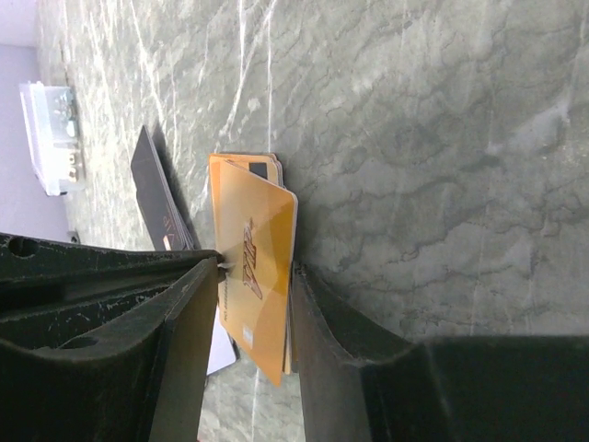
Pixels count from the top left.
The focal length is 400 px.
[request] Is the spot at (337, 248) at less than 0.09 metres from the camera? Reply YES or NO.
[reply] NO
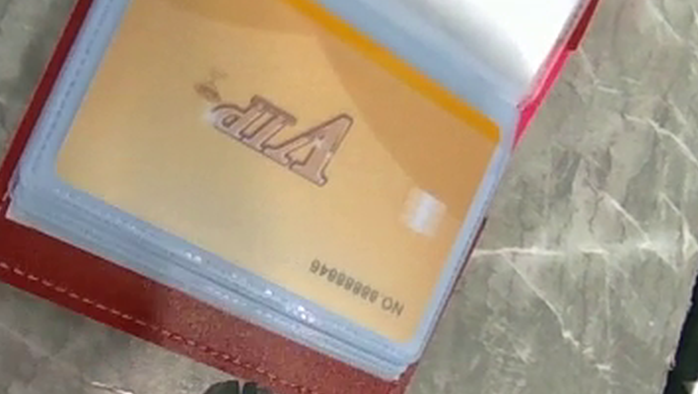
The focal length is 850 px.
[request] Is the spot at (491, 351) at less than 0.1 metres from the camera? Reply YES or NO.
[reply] NO
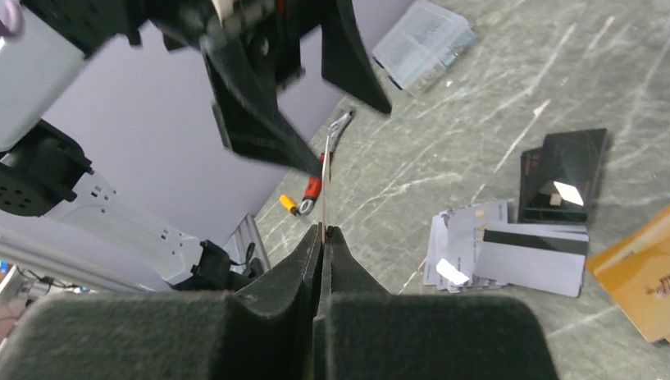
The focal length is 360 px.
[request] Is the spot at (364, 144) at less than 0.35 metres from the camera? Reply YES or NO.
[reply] NO
